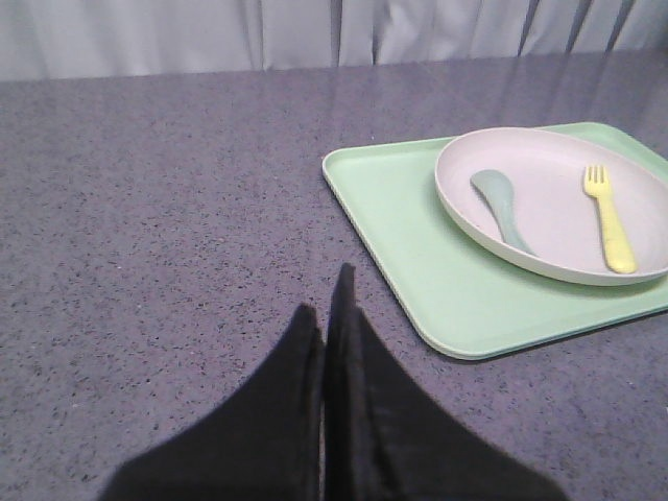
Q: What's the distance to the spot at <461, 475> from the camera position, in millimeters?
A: 60 millimeters.
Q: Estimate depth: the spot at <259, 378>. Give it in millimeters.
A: 86 millimeters.
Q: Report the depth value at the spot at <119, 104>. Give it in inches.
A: 23.3 inches.
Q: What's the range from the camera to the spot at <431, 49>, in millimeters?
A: 783 millimeters.
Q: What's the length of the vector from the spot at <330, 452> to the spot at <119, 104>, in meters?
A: 0.583 meters.
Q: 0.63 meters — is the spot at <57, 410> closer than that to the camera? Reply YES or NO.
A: YES.
